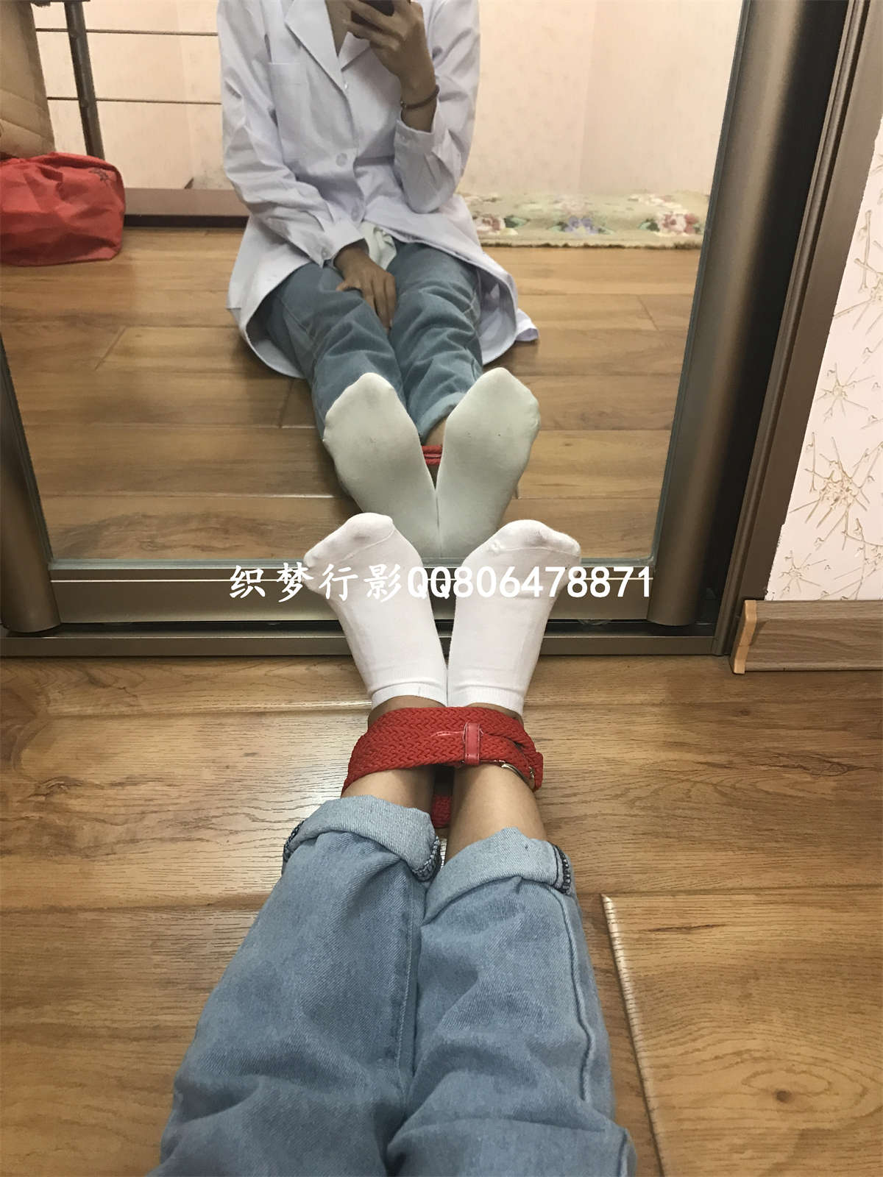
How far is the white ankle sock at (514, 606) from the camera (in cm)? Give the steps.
Edges: (534, 520), (463, 706)
True span ≈ 15.6 cm
Apparent span = sqrt((534 - 463)^2 + (706 - 520)^2) = 199 px
Focal length ≈ 950 px
Depth = focal length * true span / apparent span = 950 * 15.6 / 199 = 74.5 cm
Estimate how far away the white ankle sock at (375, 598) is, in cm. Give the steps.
Edges: (346, 521), (446, 704)
True span ≈ 16.3 cm
Apparent span = sqrt((446 - 346)^2 + (704 - 521)^2) = 209 px
Depth = focal length * true span / apparent span = 950 * 16.3 / 209 = 74.1 cm
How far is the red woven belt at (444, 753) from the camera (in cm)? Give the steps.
Edges: (347, 767), (543, 767)
True span ≈ 14.2 cm
Apparent span = 543 - 347 = 196 px
Depth = focal length * true span / apparent span = 950 * 14.2 / 196 = 68.8 cm
